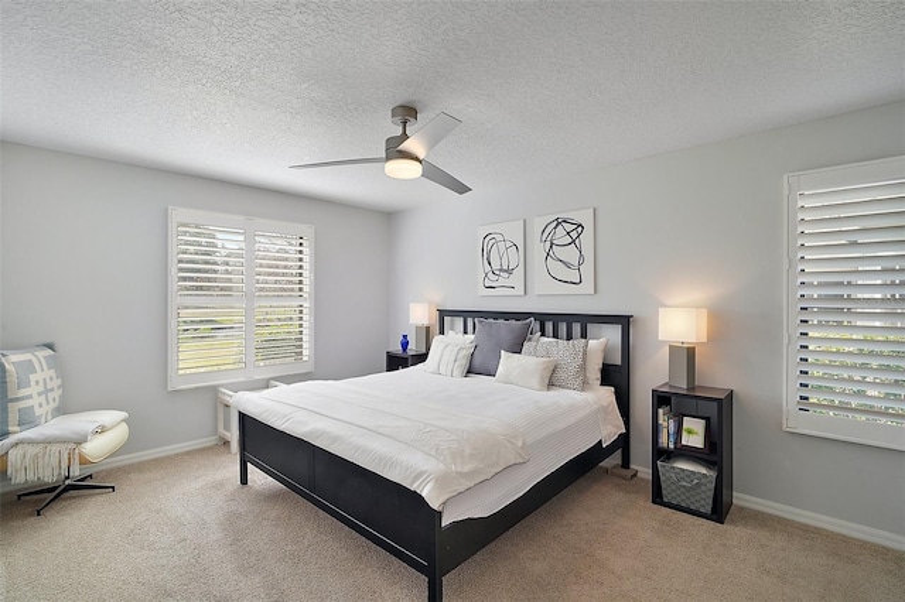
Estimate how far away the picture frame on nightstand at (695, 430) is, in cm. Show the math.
Endpoints: (693, 416), (693, 448)
True size ≈ 22.9 cm
Apparent size = 448 - 416 = 32 px
Focal length ≈ 410 px
Depth = focal length × true size / apparent size = 410 × 22.9 / 32 = 293.4 cm
